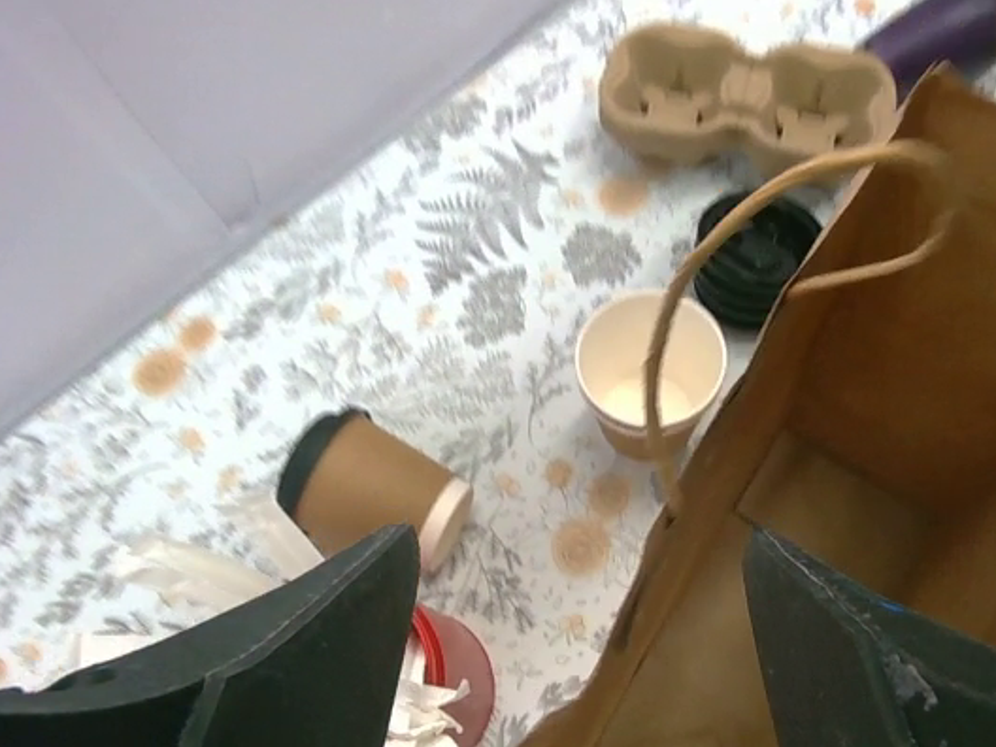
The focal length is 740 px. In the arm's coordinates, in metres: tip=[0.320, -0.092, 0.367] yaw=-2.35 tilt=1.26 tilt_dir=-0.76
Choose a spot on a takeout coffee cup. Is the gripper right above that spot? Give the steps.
Takeout coffee cup: at (615, 336)
Spot straight below the gripper: (620, 686)
Offset right in the image ~ 0.002 m
Offset up in the image ~ 0.189 m
Image right, in the arm's axes = (cos(yaw), sin(yaw)) = (cos(-2.35), sin(-2.35)) = (-0.703, -0.711)
Image up, in the arm's axes = (-sin(yaw), cos(yaw)) = (0.711, -0.703)
Move = offset right * image right + offset up * image up = 0.002 * (-0.703, -0.711) + 0.189 * (0.711, -0.703) = (0.133, -0.134) m
Target = tip + move = (0.320, -0.092) + (0.133, -0.134) = (0.453, -0.226) m
Distance to move = sqrt(0.133**2 + (-0.134)**2) = 0.189 m
Lined up (within 0.02 m)? 0.189 >= 0.02, so no
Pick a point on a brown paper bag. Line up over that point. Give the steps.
Brown paper bag: at (964, 415)
Spot straight below the gripper: (620, 686)
Offset right in the image ~ 0.178 m
Offset up in the image ~ 0.118 m
Image right, in the arm's axes = (cos(yaw), sin(yaw)) = (cos(-2.35), sin(-2.35)) = (-0.703, -0.711)
Image up, in the arm's axes = (-sin(yaw), cos(yaw)) = (0.711, -0.703)
Move = offset right * image right + offset up * image up = 0.178 * (-0.703, -0.711) + 0.118 * (0.711, -0.703) = (-0.041, -0.210) m
Target = tip + move = (0.320, -0.092) + (-0.041, -0.210) = (0.279, -0.302) m
Distance to move = sqrt((-0.041)**2 + (-0.210)**2) = 0.214 m
Lined up before moving (within 0.02 m)? 0.214 >= 0.02, so no
